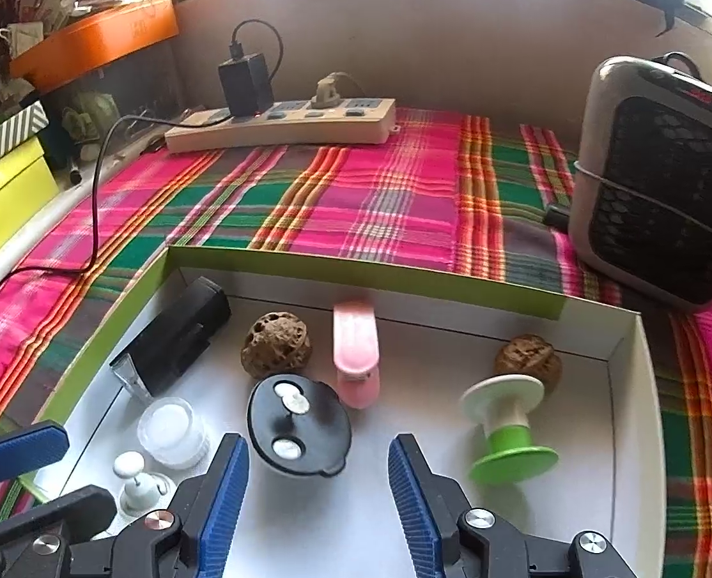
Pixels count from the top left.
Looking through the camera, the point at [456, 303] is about 17 cm away.
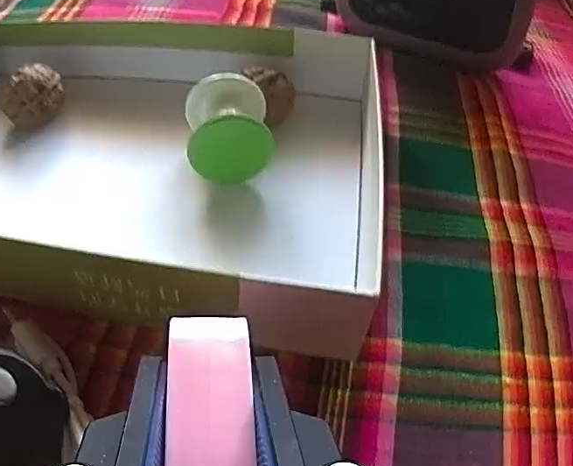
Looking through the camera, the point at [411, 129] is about 25 cm away.
